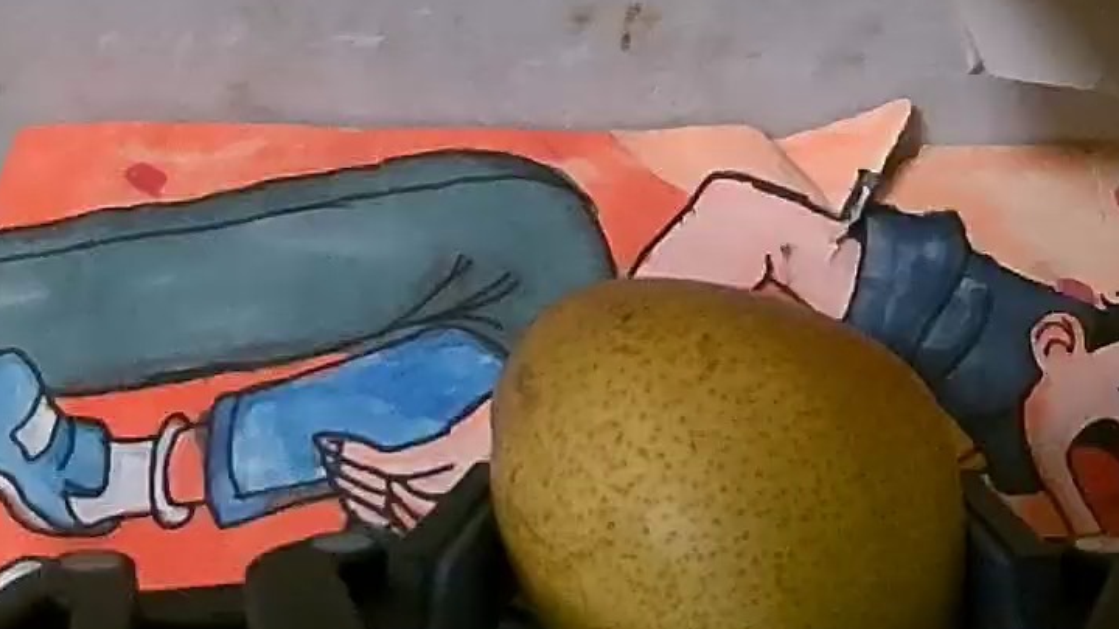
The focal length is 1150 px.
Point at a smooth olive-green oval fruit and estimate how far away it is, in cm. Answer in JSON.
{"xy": [725, 485], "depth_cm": 11.6}
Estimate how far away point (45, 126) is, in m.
0.20
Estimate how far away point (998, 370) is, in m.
0.20
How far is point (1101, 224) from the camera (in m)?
0.23
